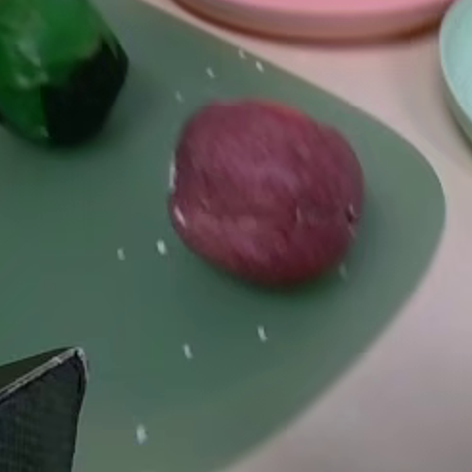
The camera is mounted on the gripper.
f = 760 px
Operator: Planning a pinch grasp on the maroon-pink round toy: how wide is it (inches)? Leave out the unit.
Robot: 2.3
